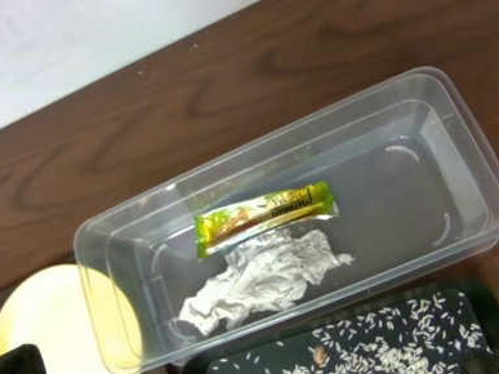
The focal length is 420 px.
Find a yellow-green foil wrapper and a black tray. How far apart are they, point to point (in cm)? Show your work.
Yellow-green foil wrapper: at (237, 221), depth ≈ 39.8 cm
Black tray: at (475, 301), depth ≈ 35.0 cm
Offset in the image plane ≈ 21.2 cm
Depth offset = 39.8 − 35.0 = 4.8 cm
Distance = √(offset in the image plane² + depth offset²) = √(21.2² + 4.8²) = 21.7 cm
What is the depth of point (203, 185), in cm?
38.0
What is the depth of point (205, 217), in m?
0.41
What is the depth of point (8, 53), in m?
0.43
